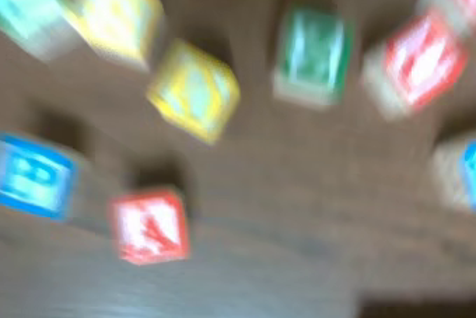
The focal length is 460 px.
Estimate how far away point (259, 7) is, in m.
0.233
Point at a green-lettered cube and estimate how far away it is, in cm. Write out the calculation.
Pixel: (318, 37)
Edge pixels: (279, 52), (349, 63)
Apparent size = sqrt((349 - 279)^2 + (63 - 52)^2) = 71 px
Actual size: about 3.3 cm
Distance from the camera = focal length * actual size / apparent size = 460 * 3.3 / 71 = 21.4 cm
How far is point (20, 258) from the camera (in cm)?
23.9
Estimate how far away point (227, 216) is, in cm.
24.3
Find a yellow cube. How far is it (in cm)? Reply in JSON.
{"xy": [193, 90], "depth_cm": 20.5}
